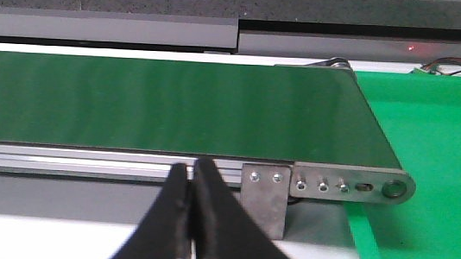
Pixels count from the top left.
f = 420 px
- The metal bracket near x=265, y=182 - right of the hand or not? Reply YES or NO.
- YES
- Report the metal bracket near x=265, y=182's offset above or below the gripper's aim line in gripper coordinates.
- 10.4 cm down
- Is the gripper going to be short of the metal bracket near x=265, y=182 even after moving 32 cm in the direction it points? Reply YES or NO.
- NO
